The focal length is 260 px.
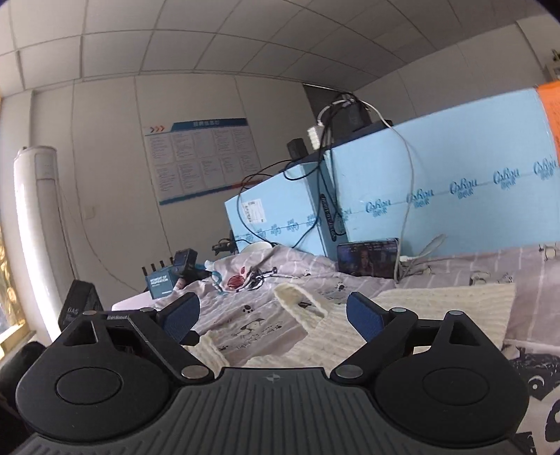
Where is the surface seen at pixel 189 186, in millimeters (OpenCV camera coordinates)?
(-818, -378, 2270)

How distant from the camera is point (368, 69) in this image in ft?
10.62

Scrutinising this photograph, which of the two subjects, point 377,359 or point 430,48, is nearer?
point 377,359

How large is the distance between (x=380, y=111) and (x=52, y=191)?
4260 mm

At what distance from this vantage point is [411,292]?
316 millimetres

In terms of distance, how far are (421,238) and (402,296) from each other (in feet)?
0.57

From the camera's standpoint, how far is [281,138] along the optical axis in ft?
9.80

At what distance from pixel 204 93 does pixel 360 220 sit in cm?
259.3

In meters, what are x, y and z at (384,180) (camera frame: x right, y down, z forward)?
(0.197, -0.089, 0.465)

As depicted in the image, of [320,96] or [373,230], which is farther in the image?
[320,96]

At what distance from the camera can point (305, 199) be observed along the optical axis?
2.034ft

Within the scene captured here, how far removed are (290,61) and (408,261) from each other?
10.075 ft

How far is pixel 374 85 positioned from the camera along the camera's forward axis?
11.942 feet

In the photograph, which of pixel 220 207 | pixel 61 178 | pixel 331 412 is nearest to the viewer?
pixel 331 412

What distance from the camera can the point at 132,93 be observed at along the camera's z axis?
199.8 centimetres

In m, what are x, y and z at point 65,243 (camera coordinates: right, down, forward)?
(-1.349, 0.093, 1.254)

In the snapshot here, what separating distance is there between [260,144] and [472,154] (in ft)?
8.65

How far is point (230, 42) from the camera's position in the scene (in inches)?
81.36

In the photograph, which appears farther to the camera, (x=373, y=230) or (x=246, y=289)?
(x=246, y=289)

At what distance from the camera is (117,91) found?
6.251ft

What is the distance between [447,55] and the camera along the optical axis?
8.603 ft

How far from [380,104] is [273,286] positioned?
4054 millimetres

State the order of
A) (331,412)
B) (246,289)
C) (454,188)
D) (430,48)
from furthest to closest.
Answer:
(430,48), (246,289), (454,188), (331,412)
